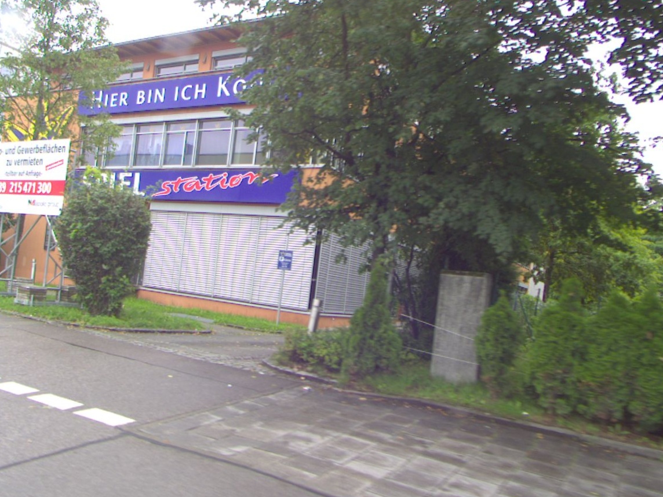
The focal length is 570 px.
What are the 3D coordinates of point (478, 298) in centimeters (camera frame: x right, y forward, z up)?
(183, 732, -61)

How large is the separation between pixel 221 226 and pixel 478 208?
12.7 meters

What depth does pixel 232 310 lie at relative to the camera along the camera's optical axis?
18.1m

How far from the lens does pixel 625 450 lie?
5473 mm

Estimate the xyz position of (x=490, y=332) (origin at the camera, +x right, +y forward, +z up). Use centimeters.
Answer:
(175, 651, -91)

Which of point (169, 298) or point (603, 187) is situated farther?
point (169, 298)

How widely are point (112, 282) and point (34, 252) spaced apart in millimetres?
15372

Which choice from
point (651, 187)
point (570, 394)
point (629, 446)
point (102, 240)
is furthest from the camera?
point (102, 240)

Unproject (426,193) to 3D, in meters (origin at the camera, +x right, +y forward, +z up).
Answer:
(1.26, 7.88, 0.70)

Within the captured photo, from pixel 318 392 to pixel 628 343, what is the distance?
3266 millimetres

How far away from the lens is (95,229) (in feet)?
34.5

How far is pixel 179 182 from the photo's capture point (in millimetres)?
19688

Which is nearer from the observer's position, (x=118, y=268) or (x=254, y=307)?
(x=118, y=268)

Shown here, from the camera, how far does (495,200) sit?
7.59 metres

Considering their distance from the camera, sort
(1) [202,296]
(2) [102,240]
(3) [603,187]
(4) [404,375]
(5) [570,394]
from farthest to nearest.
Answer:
(1) [202,296]
(2) [102,240]
(3) [603,187]
(4) [404,375]
(5) [570,394]

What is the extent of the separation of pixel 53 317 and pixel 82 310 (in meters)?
1.90

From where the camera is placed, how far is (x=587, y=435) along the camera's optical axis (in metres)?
5.67

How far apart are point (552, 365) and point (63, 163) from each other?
383 inches

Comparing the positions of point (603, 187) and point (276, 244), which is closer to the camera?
point (603, 187)

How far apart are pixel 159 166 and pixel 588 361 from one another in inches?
691

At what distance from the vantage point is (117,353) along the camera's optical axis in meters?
7.76

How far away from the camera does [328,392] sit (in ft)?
22.2

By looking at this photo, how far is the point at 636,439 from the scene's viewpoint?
5.61 metres
